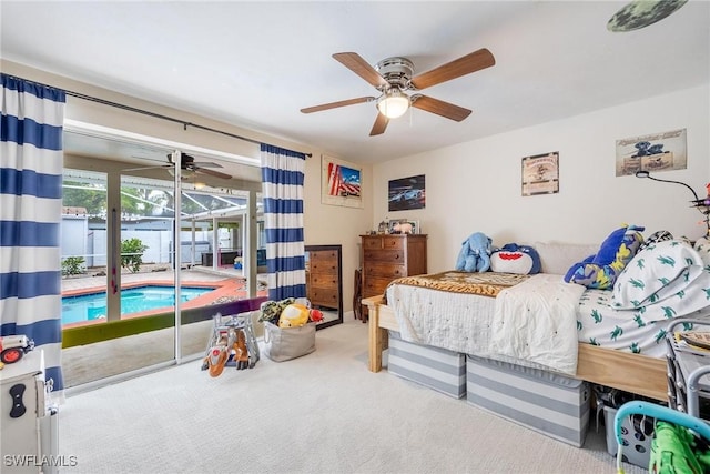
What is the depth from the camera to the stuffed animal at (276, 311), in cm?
317.6
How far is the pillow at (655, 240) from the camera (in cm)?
204.9
